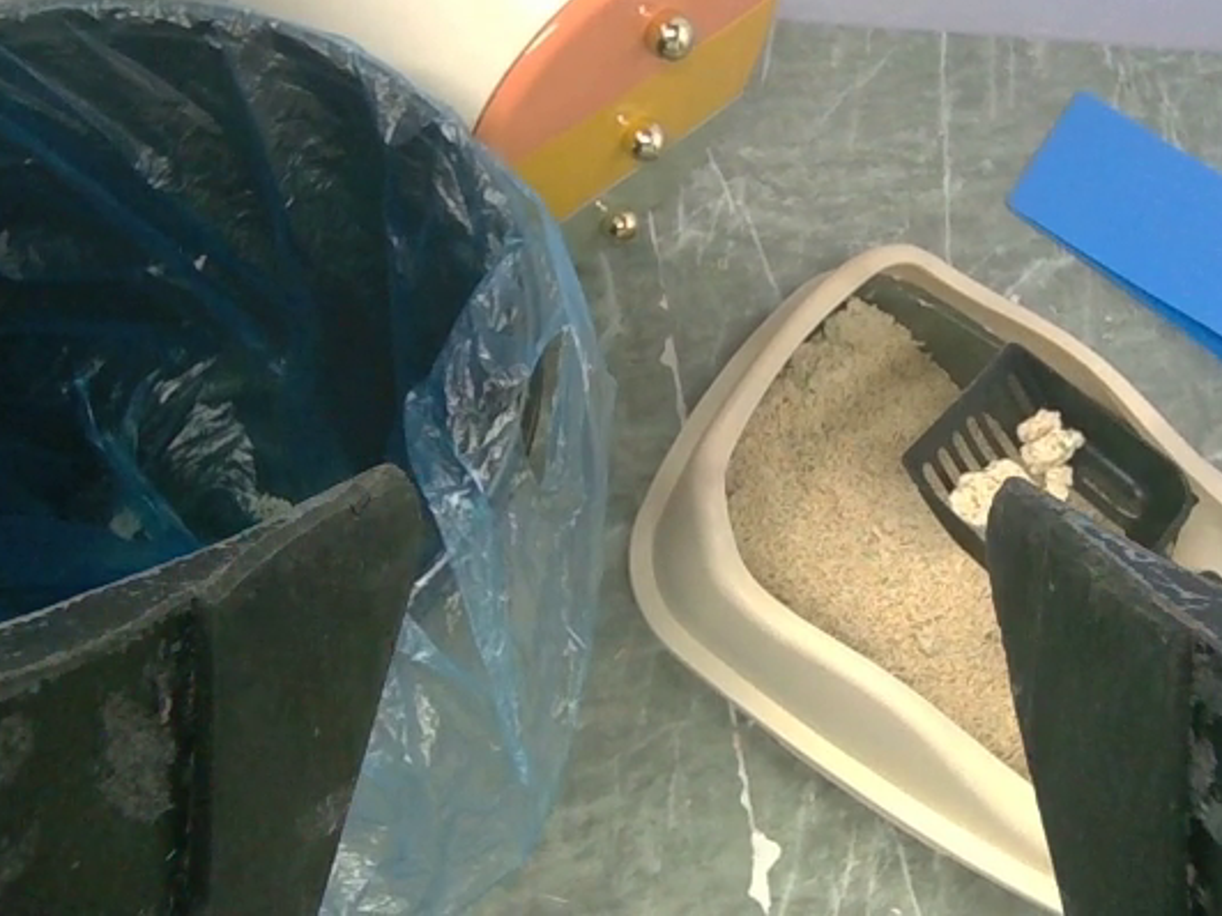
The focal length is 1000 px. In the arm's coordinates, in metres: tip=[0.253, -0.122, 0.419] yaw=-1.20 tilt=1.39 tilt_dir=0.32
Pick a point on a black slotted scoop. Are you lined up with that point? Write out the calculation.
Black slotted scoop: pixel (997, 399)
Where the gripper would land if lowered vertically: (568, 679)
Gap right in the picture ≈ 0.200 m
Gap up in the picture ≈ 0.161 m
Picture right, in the arm's axes = (cos(yaw), sin(yaw)) = (cos(-1.20), sin(-1.20)) = (0.362, -0.932)
Picture up, in the arm's axes = (-sin(yaw), cos(yaw)) = (0.932, 0.362)
Move = gap right × picture right + gap up × picture up = 0.200 × (0.362, -0.932) + 0.161 × (0.932, 0.362) = (0.222, -0.128) m
New position = tip + move = (0.253, -0.122) + (0.222, -0.128) = (0.475, -0.250) m
Length of the move = √(0.222² + (-0.128)²) = 0.256 m
Lined up (within 0.02 m)? 0.256 ≥ 0.02, so no
